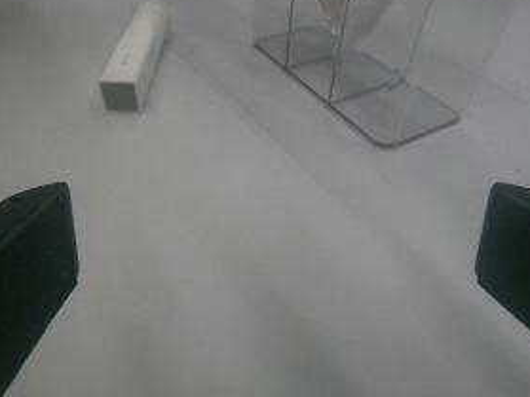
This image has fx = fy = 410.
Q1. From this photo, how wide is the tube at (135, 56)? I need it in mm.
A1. 23 mm

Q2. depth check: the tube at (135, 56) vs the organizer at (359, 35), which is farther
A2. the tube

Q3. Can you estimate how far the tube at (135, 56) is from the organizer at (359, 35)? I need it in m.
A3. 0.114 m

